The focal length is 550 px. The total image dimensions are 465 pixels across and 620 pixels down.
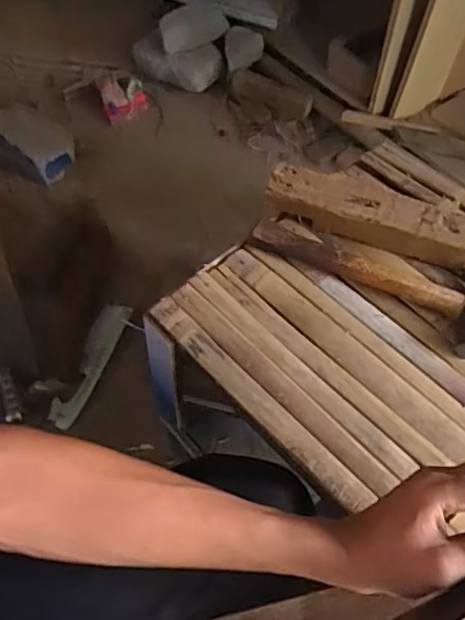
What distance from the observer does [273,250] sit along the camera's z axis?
0.559 metres

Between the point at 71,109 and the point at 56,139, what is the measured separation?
176 mm

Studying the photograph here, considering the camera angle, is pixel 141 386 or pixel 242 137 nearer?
pixel 141 386

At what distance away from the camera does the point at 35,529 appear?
0.337 metres

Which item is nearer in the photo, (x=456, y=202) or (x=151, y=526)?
(x=151, y=526)

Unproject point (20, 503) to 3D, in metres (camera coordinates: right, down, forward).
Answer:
(-0.124, 0.114, 0.333)

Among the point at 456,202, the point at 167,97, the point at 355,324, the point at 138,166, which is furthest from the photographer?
the point at 167,97

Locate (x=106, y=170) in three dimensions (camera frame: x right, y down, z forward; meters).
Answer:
(-0.256, -0.286, 1.141)

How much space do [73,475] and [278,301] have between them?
258mm

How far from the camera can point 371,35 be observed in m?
1.174

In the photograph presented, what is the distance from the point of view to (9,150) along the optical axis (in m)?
1.149

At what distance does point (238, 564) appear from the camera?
357 mm

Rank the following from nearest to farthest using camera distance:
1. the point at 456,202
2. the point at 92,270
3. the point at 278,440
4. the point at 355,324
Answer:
the point at 278,440, the point at 355,324, the point at 456,202, the point at 92,270

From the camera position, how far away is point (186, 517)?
13.69 inches

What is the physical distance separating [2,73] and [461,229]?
1.283 m

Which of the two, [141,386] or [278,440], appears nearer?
[278,440]

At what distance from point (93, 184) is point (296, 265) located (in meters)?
0.690

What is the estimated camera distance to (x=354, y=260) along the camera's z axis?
1.732ft

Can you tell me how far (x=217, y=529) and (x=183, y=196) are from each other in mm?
860

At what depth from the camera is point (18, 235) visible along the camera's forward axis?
3.539 ft

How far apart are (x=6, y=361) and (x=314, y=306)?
55.5cm

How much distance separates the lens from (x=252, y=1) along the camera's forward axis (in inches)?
52.08

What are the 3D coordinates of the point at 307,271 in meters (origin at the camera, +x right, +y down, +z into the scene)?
(0.074, -0.038, 0.545)
